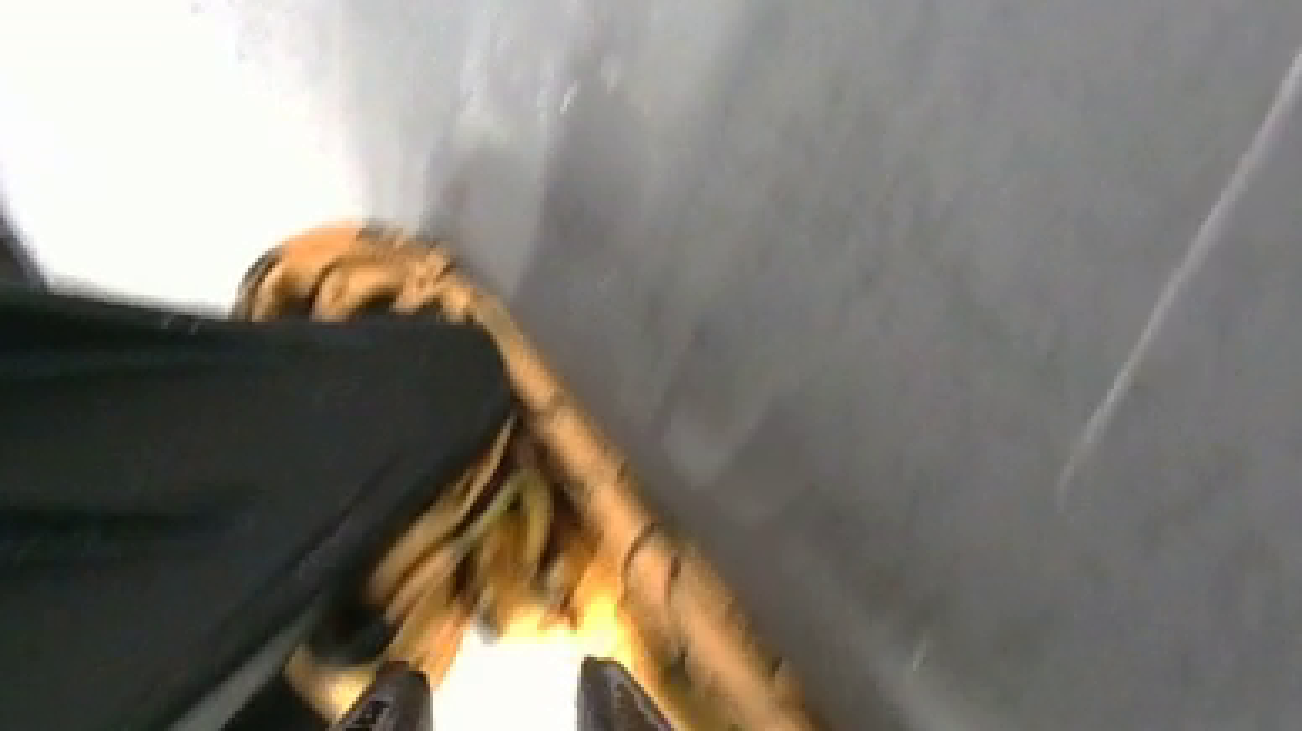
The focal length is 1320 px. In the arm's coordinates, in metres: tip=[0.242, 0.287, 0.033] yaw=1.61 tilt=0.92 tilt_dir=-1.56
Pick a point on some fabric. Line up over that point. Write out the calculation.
Fabric: pixel (541, 544)
Spot straight below the gripper: (587, 632)
Offset right in the image: about -0.009 m
Offset up in the image: about 0.008 m
Image right, in the arm's axes = (cos(yaw), sin(yaw)) = (cos(1.61), sin(1.61)) = (-0.039, 0.999)
Image up, in the arm's axes = (-sin(yaw), cos(yaw)) = (-0.999, -0.039)
Move = offset right * image right + offset up * image up = -0.009 * (-0.039, 0.999) + 0.008 * (-0.999, -0.039) = (-0.008, -0.009) m
Target = tip + move = (0.242, 0.287) + (-0.008, -0.009) = (0.234, 0.278) m
Distance to move = sqrt((-0.008)^2 + (-0.009)^2) = 0.012 m
Already lined up (within 0.02 m)? 0.012 < 0.02, so yes
